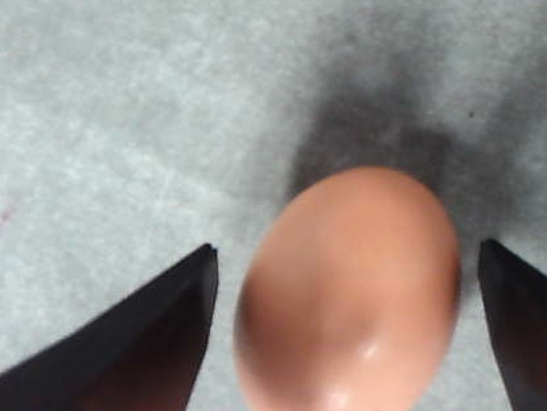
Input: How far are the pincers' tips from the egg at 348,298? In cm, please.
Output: 1.8
